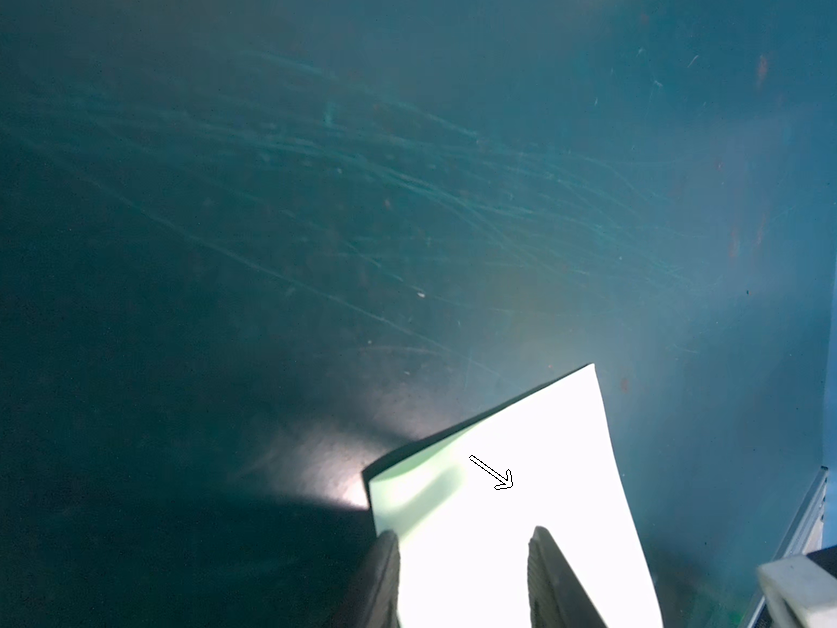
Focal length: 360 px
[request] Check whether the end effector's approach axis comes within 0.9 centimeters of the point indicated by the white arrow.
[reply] no
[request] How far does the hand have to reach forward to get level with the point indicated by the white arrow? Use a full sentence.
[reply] Along the tool axis, the point indicated by the white arrow sits beyond the tool tip by 2.4 centimeters.
